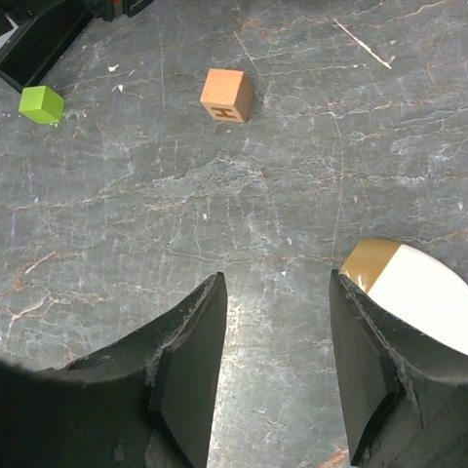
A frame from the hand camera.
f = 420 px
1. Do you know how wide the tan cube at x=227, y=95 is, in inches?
~1.6 in
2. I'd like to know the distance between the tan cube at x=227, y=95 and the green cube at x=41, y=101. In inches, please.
~7.2 in
